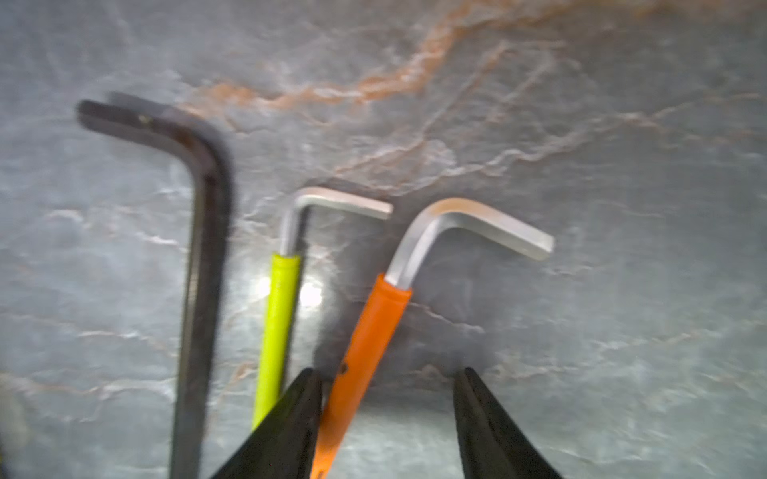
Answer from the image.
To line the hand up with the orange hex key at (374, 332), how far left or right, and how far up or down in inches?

left 0.1 inches; up 1.0 inches

